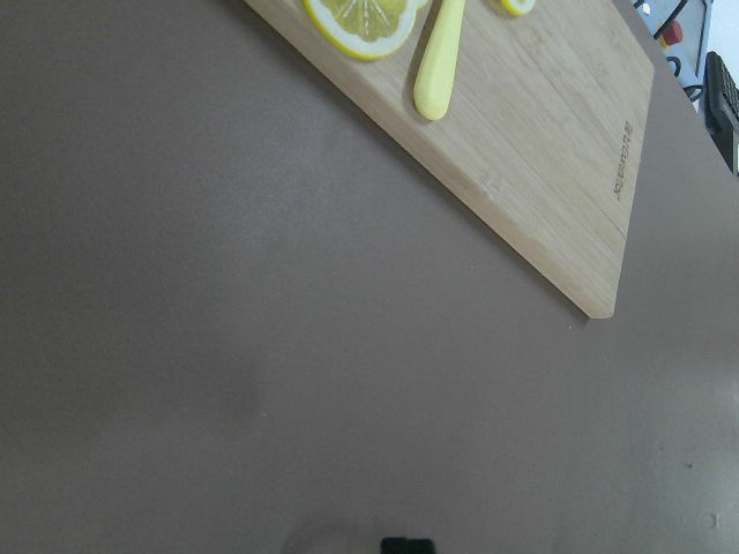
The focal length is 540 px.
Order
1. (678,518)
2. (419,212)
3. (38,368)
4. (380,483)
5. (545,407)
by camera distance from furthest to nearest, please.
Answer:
(678,518) → (545,407) → (419,212) → (380,483) → (38,368)

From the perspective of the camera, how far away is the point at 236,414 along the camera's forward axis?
0.673 ft

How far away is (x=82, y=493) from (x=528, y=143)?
0.28 m

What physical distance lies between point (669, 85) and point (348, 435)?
0.48 meters

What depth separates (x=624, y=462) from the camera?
386 mm

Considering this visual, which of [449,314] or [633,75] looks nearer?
[449,314]

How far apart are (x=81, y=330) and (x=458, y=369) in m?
0.18

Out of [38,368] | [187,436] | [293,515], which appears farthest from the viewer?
[293,515]

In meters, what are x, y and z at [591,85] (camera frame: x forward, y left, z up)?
(0.379, -0.157, 0.137)

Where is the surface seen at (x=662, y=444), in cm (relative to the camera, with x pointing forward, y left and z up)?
(42.7, -23.3, -13.1)

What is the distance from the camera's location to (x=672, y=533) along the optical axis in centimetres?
42.1

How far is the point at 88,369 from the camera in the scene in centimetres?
17.5

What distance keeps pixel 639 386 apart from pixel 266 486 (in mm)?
320

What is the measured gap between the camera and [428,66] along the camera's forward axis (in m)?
0.26

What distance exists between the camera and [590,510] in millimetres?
351

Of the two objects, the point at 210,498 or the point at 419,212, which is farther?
the point at 419,212

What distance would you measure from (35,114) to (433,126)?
0.17 m

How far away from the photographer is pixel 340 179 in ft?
0.82

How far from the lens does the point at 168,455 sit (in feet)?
0.61

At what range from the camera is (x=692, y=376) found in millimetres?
477

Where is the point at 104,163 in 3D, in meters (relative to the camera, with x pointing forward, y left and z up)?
(0.185, 0.091, 0.040)

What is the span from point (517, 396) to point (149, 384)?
211 mm

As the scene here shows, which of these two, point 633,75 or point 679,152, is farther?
point 679,152
